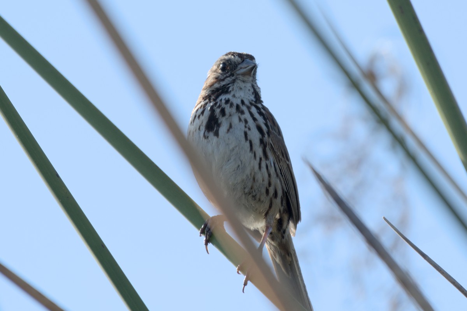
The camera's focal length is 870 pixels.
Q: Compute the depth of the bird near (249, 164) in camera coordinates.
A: 16.4 inches
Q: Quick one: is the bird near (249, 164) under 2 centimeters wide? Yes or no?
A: no
